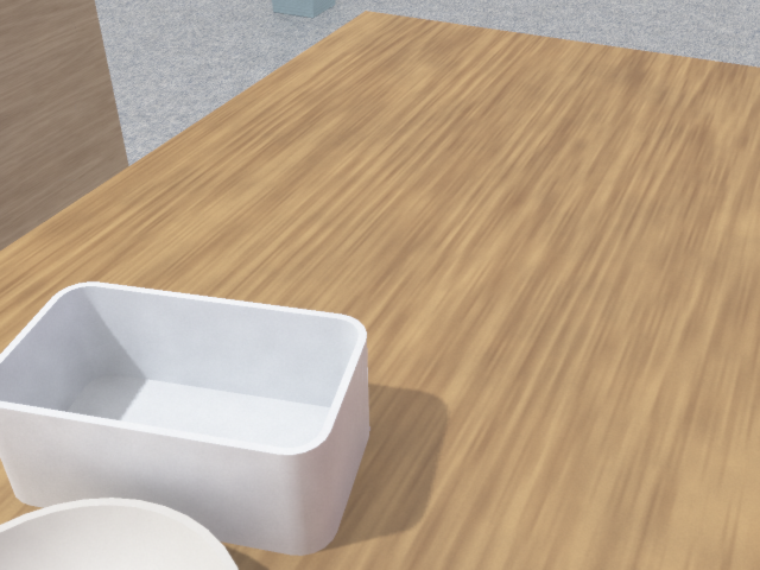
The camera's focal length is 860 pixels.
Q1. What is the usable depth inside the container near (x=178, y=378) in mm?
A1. 47mm.

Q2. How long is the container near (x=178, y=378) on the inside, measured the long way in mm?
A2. 120mm.

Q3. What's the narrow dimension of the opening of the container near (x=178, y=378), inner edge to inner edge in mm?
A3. 67mm.

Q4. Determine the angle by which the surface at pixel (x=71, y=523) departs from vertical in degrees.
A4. 24°.

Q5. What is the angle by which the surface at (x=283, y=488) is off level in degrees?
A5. 90°.

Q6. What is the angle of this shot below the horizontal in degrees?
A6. 36°.

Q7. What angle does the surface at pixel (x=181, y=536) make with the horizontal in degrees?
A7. 67°.

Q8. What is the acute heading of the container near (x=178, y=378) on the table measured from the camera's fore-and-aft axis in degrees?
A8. 76°.

